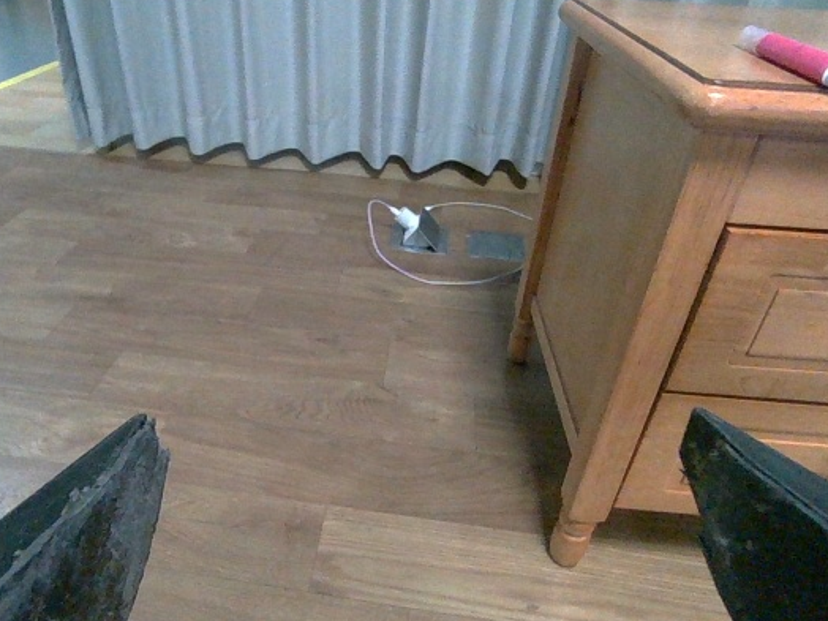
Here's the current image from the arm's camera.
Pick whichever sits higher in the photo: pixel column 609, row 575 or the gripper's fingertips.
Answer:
The gripper's fingertips.
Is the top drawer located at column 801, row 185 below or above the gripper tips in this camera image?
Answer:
Above.
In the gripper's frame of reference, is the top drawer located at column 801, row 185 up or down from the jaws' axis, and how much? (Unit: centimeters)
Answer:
6.7 centimeters down.
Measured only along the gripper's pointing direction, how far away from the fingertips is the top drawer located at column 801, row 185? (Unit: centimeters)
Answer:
32.3 centimeters.
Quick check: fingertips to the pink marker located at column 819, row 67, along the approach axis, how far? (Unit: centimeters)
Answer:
32.3 centimeters.
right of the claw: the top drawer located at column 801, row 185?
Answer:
Yes.
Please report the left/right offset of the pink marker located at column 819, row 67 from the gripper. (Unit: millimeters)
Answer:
273 millimeters to the right.
